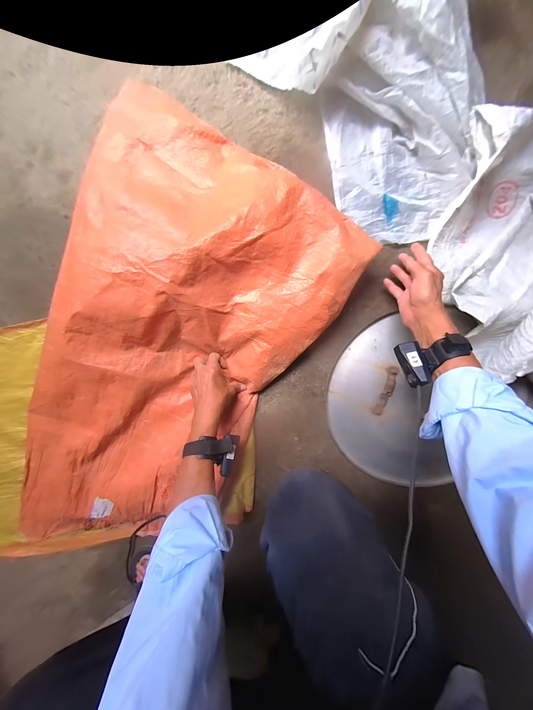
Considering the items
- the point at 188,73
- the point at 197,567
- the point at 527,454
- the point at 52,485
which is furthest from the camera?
the point at 52,485

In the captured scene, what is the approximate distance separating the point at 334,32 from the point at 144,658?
81.2 cm

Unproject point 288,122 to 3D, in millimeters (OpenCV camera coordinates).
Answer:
(44, -471, 454)

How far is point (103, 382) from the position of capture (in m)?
0.444

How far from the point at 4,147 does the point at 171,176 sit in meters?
0.338

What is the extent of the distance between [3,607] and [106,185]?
115.2 cm

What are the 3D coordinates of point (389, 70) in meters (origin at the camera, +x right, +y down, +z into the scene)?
(0.216, -0.500, 0.395)

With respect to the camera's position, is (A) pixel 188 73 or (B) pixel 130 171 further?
(A) pixel 188 73

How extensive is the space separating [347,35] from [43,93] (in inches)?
21.67

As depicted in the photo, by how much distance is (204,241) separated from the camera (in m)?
0.372

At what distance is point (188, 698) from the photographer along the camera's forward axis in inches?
7.19

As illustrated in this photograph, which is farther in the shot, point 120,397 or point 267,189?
point 120,397

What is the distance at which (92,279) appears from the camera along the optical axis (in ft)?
1.229

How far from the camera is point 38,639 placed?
66.7cm

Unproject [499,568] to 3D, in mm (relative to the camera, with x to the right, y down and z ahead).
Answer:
(220, 202, 213)

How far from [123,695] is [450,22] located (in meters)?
0.937

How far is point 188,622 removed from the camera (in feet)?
0.713

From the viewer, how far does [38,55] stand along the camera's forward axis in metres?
0.405

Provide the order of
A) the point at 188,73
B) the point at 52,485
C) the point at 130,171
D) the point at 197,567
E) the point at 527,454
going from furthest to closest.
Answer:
the point at 52,485 > the point at 188,73 > the point at 130,171 > the point at 197,567 > the point at 527,454

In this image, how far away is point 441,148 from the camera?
1.377 ft

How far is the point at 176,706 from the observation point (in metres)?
0.176

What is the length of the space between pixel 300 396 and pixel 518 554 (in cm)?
37.8
